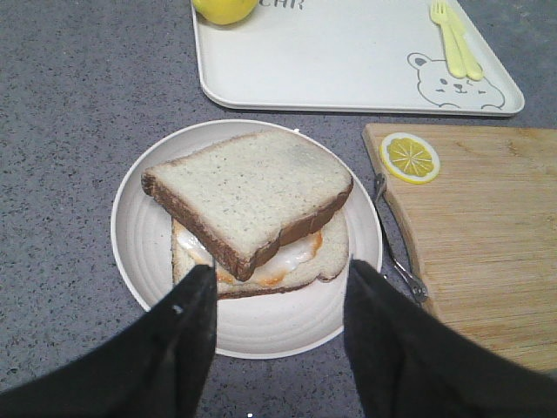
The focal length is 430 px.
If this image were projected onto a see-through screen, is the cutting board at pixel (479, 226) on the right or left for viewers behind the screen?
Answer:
left
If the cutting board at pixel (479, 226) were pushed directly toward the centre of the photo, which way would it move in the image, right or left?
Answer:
left
